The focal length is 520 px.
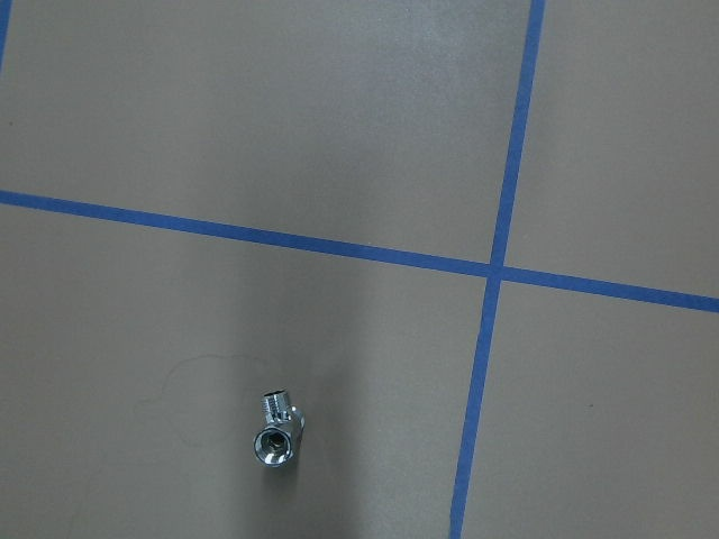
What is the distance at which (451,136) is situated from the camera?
37.7 centimetres

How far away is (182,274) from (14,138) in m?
0.169

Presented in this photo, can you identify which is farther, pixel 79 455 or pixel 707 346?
pixel 79 455

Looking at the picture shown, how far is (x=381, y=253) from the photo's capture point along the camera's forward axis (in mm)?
380

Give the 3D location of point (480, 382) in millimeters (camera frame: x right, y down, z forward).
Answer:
(87, 83, 375)

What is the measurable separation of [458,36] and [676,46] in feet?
0.506

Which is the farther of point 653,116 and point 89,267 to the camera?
point 89,267

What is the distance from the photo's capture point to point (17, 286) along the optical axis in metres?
0.396

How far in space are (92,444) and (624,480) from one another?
39.2 cm

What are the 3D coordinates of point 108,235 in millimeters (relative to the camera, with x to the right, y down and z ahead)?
(-190, -25, 392)

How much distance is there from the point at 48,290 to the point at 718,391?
497 millimetres

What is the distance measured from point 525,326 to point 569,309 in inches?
1.31

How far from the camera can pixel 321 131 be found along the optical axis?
38.3cm

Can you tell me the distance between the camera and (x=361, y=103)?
15.00 inches

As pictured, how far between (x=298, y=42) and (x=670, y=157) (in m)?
0.281

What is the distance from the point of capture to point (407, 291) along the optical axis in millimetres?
379

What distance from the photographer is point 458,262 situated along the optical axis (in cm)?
37.6

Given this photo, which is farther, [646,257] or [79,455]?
[79,455]

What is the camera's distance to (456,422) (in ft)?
1.234

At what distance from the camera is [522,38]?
0.374 metres

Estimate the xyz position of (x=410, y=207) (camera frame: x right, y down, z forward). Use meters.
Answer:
(0.037, -0.044, 0.379)
